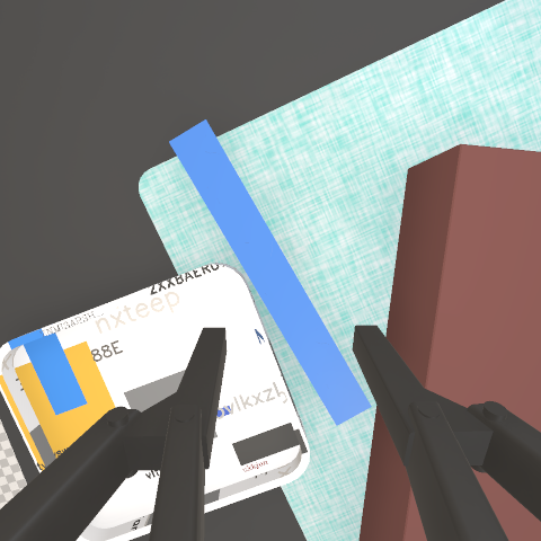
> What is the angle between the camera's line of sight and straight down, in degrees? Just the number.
6
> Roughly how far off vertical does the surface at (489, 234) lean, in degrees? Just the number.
90
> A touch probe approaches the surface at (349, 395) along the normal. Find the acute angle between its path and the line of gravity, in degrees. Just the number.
0
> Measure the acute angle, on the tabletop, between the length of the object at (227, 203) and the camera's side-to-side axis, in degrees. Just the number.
60
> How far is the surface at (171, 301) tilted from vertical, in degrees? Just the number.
90
